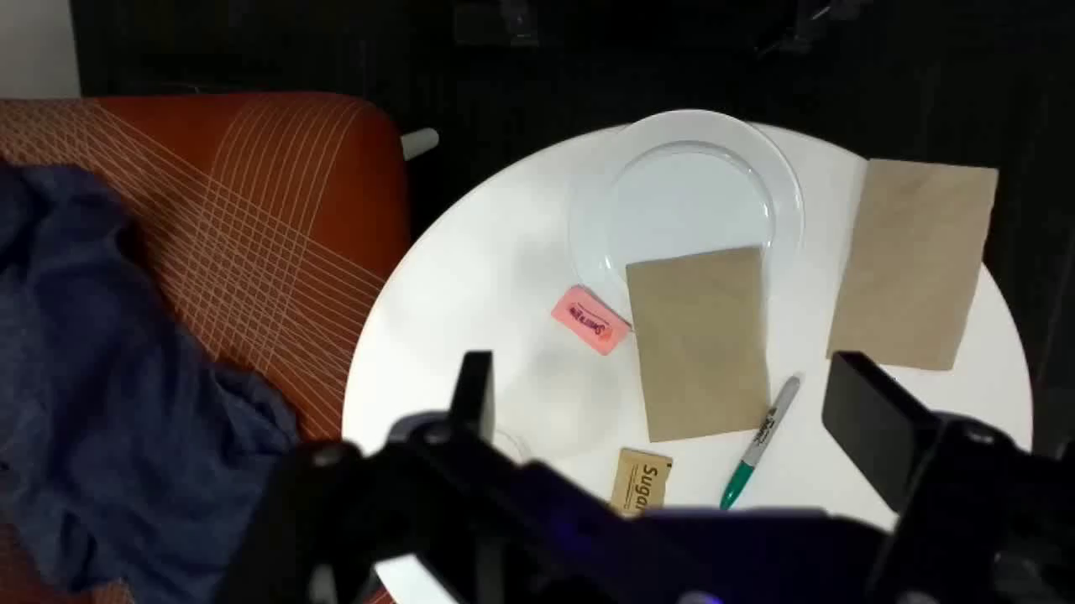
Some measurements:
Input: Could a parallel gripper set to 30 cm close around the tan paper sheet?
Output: Yes
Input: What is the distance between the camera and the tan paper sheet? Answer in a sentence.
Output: The depth is 51.6 cm.
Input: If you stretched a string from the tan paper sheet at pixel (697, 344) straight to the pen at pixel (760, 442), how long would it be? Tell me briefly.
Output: Roughly 10.5 cm in a straight line.
